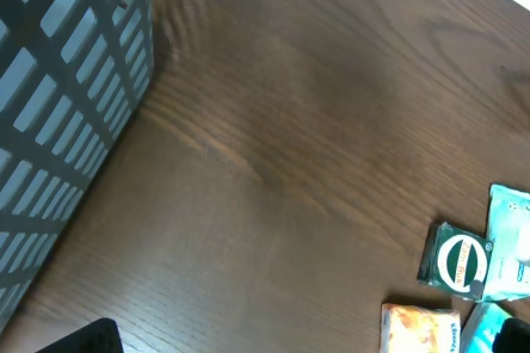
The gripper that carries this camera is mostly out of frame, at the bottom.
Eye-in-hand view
The along-axis distance from the fingertips to the packet near (523, 217) works out to 291 millimeters.
With respect to the fingers, the packet near (523, 217) is located on the right.
